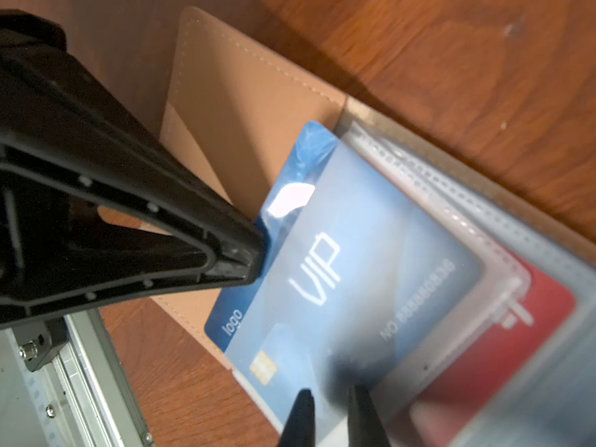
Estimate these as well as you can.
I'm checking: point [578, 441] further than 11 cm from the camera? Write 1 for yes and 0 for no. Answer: 0
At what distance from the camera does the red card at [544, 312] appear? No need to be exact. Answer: 7 cm
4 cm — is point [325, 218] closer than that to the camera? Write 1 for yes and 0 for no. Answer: 0
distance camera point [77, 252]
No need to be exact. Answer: 12 cm
